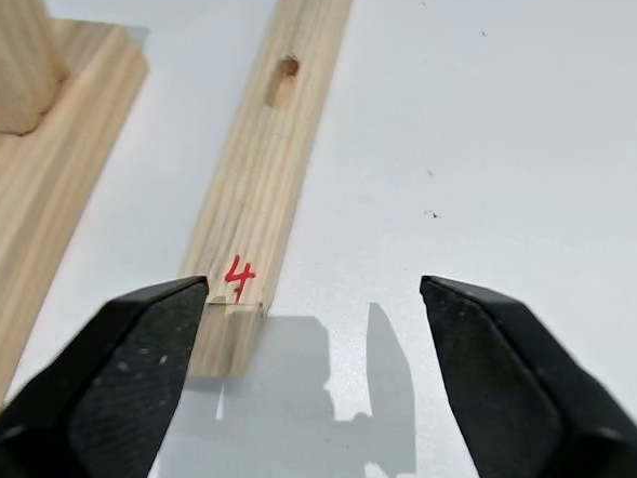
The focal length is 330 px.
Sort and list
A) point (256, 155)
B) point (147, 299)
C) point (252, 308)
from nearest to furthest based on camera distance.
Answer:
1. point (147, 299)
2. point (252, 308)
3. point (256, 155)

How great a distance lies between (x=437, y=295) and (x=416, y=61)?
151 millimetres

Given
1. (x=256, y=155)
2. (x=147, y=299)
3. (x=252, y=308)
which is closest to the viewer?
(x=147, y=299)

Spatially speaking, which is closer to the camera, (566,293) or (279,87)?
(566,293)

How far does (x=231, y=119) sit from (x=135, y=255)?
0.275ft

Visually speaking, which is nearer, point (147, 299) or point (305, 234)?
point (147, 299)

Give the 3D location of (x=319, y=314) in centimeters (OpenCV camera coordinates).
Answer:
(0.0, 3.2, 13.7)

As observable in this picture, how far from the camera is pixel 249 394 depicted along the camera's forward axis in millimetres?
126

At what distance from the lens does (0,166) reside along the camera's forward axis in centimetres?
13.6

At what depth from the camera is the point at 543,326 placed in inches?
2.48

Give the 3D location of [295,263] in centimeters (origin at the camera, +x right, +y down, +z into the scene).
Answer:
(-1.0, 1.1, 14.6)

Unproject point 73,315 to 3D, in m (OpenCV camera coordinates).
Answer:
(-0.106, 0.033, 0.138)

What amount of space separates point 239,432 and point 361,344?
0.192 ft

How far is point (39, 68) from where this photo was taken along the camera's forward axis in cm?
13.7

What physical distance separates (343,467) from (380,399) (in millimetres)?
28

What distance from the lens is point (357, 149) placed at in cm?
16.8

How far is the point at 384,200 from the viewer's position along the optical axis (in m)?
0.157

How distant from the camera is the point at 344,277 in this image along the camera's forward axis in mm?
144

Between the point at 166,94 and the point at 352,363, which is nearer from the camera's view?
the point at 352,363

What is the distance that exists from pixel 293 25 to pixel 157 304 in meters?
0.164

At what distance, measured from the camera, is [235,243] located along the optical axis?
5.30 inches

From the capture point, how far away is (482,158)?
16.5 centimetres

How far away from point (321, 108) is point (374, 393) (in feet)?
0.452
